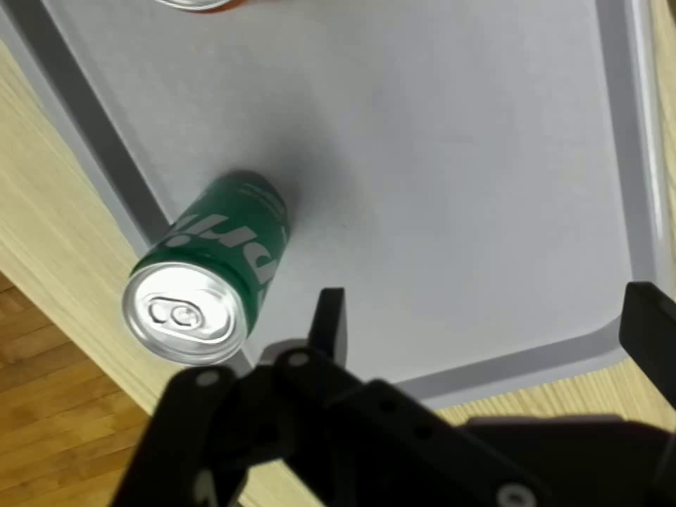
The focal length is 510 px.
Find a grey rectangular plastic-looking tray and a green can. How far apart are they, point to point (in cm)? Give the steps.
Grey rectangular plastic-looking tray: at (443, 122), depth: about 28.7 cm
Green can: at (203, 275), depth: about 21.2 cm
Gap across the image: about 13.5 cm
Depth gap = 28.7 - 21.2 = 7.5 cm
Straight-line distance = sqrt(gap across the image^2 + depth gap^2) = sqrt(13.5^2 + 7.5^2) = 15.4 cm
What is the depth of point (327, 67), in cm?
27.4
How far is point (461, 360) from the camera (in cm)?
36.3
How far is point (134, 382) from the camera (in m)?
0.38
